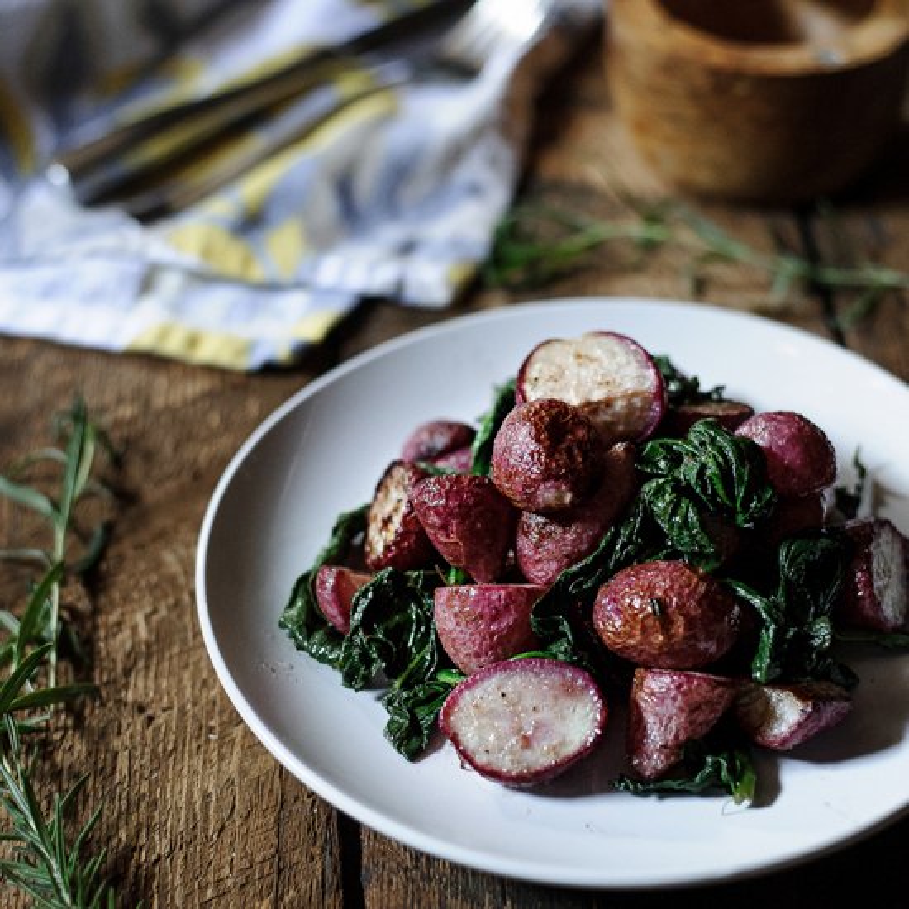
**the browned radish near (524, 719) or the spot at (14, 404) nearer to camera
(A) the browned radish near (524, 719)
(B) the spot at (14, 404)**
A

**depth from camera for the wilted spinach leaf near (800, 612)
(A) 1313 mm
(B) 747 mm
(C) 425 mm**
C

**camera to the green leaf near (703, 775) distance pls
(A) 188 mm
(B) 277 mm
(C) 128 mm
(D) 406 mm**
D

